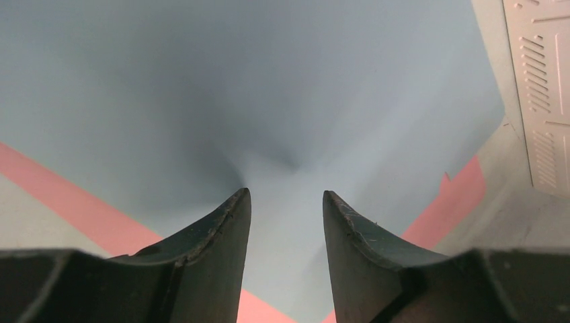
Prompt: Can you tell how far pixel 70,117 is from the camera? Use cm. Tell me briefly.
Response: Measured from the camera, pixel 70,117 is 11.4 centimetres away.

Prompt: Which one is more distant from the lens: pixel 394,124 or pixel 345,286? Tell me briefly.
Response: From the camera's viewpoint, the farther of pixel 394,124 and pixel 345,286 is pixel 394,124.

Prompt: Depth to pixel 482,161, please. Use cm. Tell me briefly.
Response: Along the camera's viewing axis, pixel 482,161 is 22.4 centimetres out.

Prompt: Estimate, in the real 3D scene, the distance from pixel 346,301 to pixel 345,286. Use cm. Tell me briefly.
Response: Measured in 3D, the distance from pixel 346,301 to pixel 345,286 is 0.4 centimetres.

